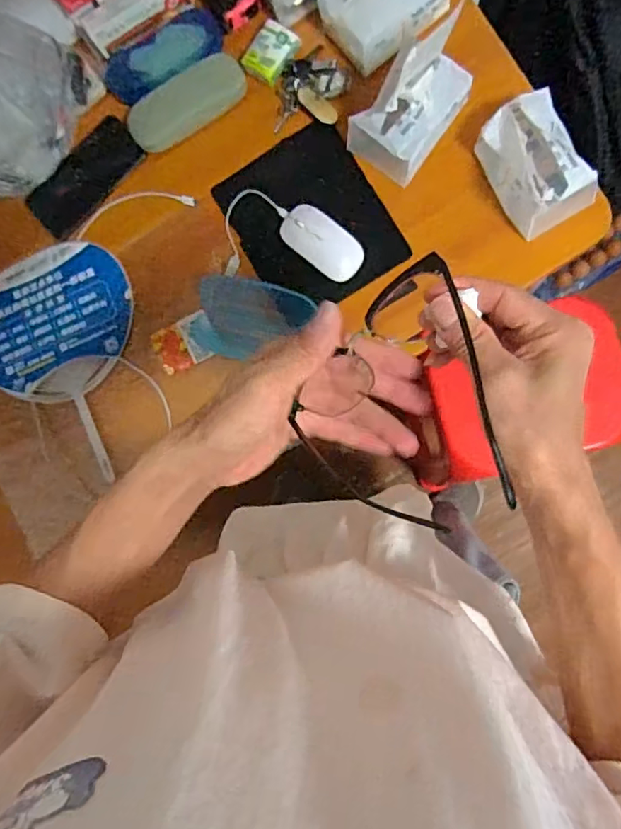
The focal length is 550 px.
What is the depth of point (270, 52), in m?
0.67
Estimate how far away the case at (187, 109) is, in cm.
69.1
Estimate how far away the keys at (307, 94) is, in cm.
68.4
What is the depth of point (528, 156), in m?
0.59
